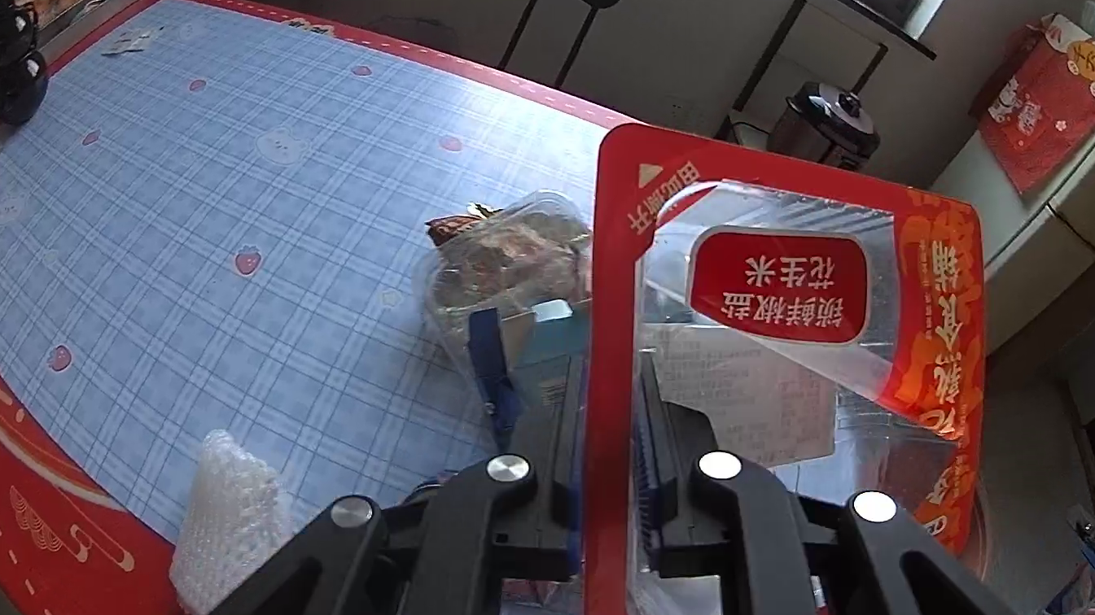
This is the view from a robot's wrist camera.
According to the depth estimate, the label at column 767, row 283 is 113mm from the camera.
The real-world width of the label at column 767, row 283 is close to 25mm.
